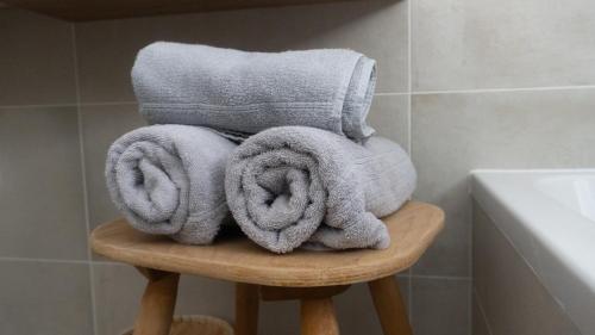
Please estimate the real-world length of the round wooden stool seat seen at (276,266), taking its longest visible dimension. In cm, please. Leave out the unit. 32.5
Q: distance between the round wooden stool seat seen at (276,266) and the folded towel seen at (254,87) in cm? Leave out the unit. 19.1
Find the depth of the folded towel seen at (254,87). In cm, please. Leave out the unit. 66.2
